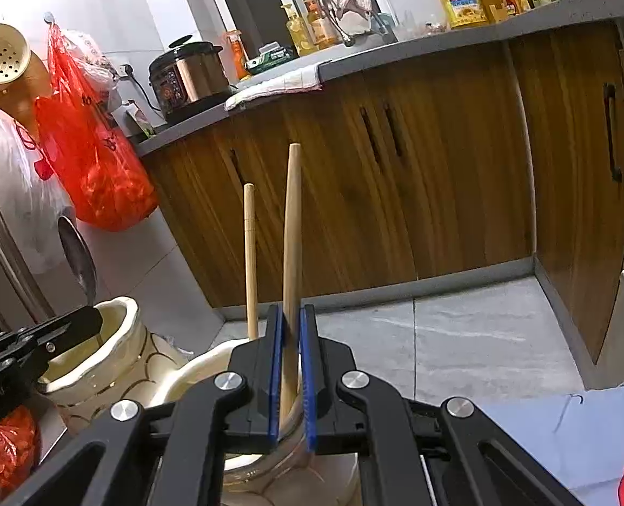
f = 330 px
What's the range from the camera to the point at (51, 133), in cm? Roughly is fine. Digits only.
57
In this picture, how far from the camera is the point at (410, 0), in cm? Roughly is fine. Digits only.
101
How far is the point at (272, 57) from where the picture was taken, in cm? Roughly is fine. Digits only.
130
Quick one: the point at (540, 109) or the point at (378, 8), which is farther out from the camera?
point at (378, 8)
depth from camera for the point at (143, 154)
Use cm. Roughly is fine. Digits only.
98
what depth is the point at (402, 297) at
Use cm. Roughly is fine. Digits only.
111
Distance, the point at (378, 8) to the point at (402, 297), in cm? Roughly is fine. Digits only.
120
